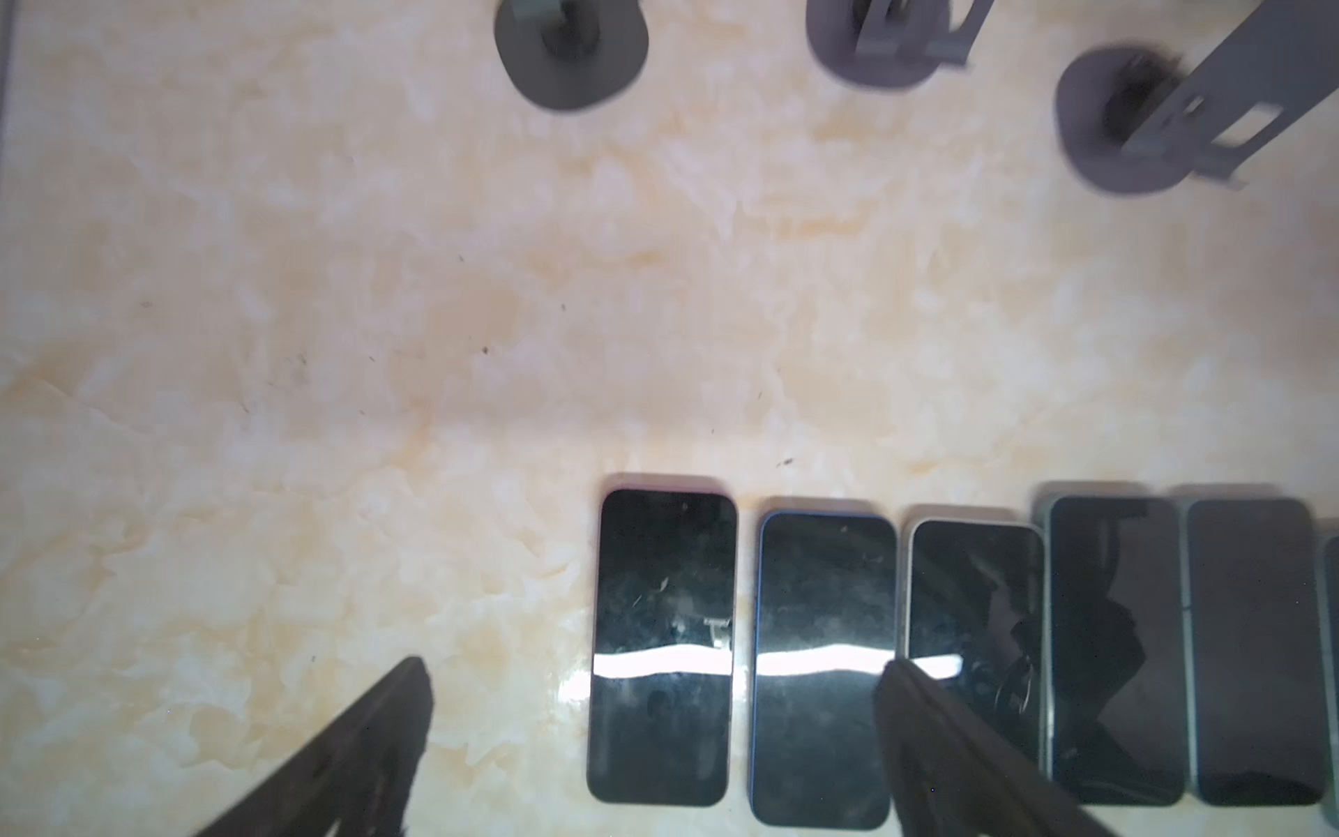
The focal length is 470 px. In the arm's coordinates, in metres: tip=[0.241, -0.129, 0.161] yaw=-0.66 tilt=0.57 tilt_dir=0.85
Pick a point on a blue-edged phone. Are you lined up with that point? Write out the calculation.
Blue-edged phone: at (821, 667)
Going straight down, the gripper lands at: (636, 556)
Offset right in the picture: about 0.094 m
Offset up in the picture: about -0.053 m
Picture right, in the arm's axes = (cos(yaw), sin(yaw)) = (cos(-0.66), sin(-0.66)) = (0.790, -0.613)
Picture up, in the arm's axes = (-sin(yaw), cos(yaw)) = (0.613, 0.790)
Move = offset right * picture right + offset up * picture up = 0.094 * (0.790, -0.613) + (-0.053) * (0.613, 0.790) = (0.042, -0.099) m
Goal = tip + move = (0.241, -0.129) + (0.042, -0.099) = (0.283, -0.228) m
Distance to move = sqrt(0.042^2 + (-0.099)^2) = 0.108 m
Lined up (within 0.02 m)? 0.108 >= 0.02, so no
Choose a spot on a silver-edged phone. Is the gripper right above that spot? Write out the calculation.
Silver-edged phone: at (974, 601)
Going straight down, the gripper lands at: (636, 556)
Offset right in the picture: about 0.175 m
Offset up in the picture: about -0.023 m
Picture right, in the arm's axes = (cos(yaw), sin(yaw)) = (cos(-0.66), sin(-0.66)) = (0.790, -0.613)
Picture up, in the arm's axes = (-sin(yaw), cos(yaw)) = (0.613, 0.790)
Move = offset right * picture right + offset up * picture up = 0.175 * (0.790, -0.613) + (-0.023) * (0.613, 0.790) = (0.124, -0.125) m
Goal = tip + move = (0.241, -0.129) + (0.124, -0.125) = (0.365, -0.254) m
Distance to move = sqrt(0.124^2 + (-0.125)^2) = 0.176 m
Lined up (within 0.02 m)? 0.176 >= 0.02, so no
